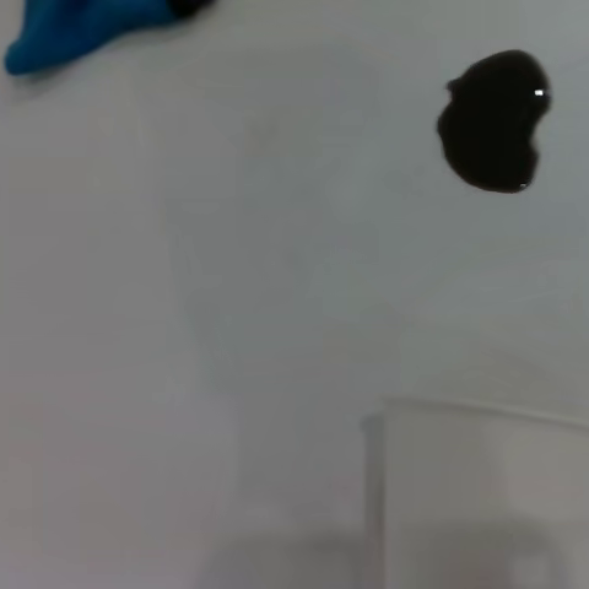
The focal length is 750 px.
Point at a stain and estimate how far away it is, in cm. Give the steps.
Pixel: (495, 120)
Endpoints: (444, 107), (535, 127)
Apparent size = sqrt((535 - 444)**2 + (127 - 107)**2) = 93 px
Real size ~ 3.5 cm
Depth = focal length * real size / apparent size = 750 * 3.5 / 93 = 28.2 cm
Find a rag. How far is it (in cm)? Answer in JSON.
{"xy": [71, 34], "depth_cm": 34.7}
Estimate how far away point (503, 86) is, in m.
0.29
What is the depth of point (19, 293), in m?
0.32
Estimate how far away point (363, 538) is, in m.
0.25
